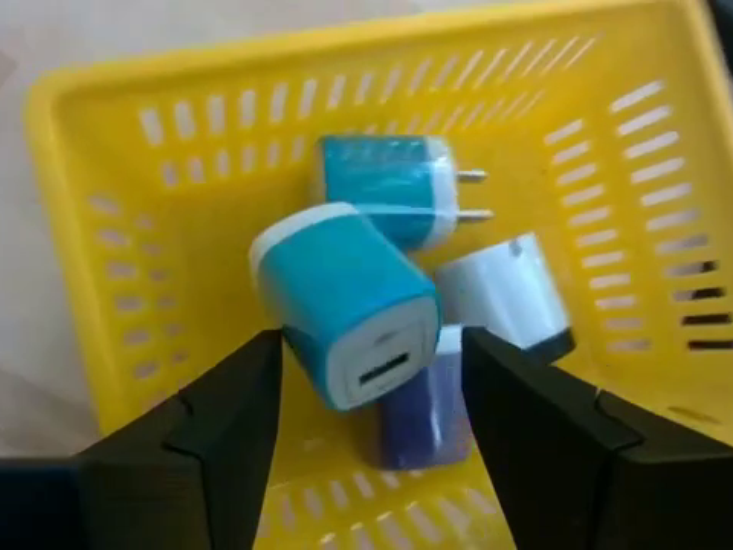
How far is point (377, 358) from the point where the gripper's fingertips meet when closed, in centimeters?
0.4

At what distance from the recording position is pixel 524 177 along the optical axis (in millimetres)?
175

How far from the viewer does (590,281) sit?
0.17 metres

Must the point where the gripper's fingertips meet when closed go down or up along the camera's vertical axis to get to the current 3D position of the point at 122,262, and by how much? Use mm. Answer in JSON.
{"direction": "up", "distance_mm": 20}

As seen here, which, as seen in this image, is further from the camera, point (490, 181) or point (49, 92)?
point (490, 181)

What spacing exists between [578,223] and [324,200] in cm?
9.3

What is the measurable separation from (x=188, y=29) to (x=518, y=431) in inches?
5.75

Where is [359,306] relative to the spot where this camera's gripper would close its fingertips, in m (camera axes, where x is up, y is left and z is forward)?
(0.011, 0.005, -0.007)

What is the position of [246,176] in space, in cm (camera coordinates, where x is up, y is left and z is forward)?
(2.8, 3.4, 14.0)

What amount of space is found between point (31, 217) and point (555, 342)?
15.5cm

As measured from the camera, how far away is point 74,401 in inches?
5.22

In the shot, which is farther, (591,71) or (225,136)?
(591,71)

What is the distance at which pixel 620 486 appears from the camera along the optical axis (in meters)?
0.06

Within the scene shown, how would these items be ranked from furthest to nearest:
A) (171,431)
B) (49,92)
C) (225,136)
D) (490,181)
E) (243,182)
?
(490,181) > (243,182) > (225,136) > (49,92) > (171,431)

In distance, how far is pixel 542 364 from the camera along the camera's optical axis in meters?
0.09

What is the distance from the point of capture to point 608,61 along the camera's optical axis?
0.14 metres

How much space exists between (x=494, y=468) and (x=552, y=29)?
0.10 metres

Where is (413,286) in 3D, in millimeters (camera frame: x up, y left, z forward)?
(-2, -10, 108)

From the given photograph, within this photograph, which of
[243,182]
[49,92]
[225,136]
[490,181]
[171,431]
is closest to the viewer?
[171,431]

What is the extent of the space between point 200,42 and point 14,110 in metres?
0.06

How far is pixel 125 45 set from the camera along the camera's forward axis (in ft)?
0.47

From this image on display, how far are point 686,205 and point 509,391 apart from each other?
98mm

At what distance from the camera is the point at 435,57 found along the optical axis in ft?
0.39

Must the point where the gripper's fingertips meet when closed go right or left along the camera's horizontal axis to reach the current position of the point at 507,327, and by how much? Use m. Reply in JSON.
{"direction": "right", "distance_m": 0.036}

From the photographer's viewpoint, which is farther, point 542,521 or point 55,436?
point 55,436

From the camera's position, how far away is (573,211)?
17.3 centimetres

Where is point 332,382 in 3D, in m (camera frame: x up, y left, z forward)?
(-0.023, 0.008, 0.108)
